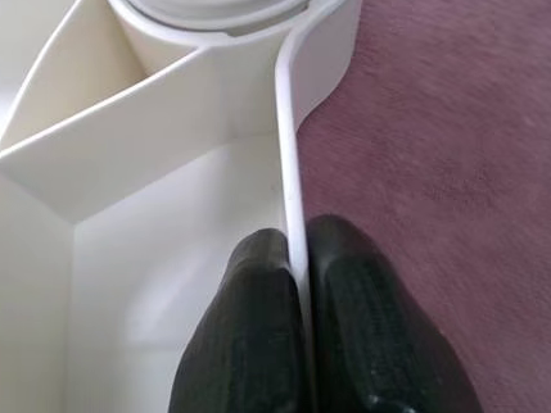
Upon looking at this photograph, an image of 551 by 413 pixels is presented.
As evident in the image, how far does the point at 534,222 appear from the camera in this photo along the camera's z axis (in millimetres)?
129

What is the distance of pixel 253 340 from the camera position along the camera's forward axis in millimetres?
62

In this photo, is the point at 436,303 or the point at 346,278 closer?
the point at 346,278

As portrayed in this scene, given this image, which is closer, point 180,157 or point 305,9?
point 305,9

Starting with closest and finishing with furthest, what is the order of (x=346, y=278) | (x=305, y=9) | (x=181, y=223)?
(x=346, y=278), (x=305, y=9), (x=181, y=223)

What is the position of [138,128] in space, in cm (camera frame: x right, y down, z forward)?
(-3.4, -1.9, 12.7)

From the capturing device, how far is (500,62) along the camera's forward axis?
14.6 centimetres

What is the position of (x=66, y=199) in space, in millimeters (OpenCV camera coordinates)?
(-57, -2, 139)

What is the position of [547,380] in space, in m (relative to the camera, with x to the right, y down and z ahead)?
(0.059, 0.038, 0.116)

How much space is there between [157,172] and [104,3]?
4.6cm

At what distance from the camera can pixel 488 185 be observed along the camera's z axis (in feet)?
0.438

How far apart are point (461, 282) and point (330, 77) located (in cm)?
6.1

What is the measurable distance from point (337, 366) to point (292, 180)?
39 millimetres

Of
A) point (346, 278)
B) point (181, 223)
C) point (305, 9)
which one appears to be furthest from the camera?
point (181, 223)

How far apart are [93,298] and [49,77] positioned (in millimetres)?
60

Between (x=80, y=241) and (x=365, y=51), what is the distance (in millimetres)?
99

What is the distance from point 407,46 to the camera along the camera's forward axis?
0.152 m

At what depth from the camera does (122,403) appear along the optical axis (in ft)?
0.418

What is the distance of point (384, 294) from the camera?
0.220ft

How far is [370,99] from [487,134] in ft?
0.105

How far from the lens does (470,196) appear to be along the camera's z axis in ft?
0.437

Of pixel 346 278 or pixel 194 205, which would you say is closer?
pixel 346 278

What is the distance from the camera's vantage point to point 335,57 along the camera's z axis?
0.433ft
